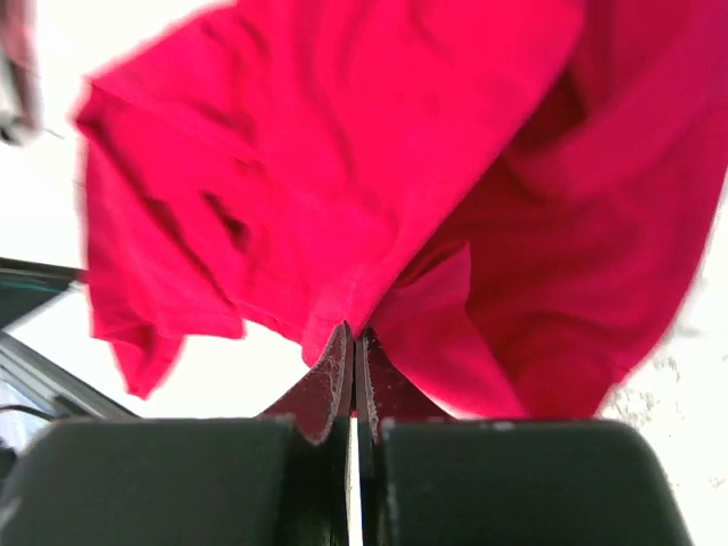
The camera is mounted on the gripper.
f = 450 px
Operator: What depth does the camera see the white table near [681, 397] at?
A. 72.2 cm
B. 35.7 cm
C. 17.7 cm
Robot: C
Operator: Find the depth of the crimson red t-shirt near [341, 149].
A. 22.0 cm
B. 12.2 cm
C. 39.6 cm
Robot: A
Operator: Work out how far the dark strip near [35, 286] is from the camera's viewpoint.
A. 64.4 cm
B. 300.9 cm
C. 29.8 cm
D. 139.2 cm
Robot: C
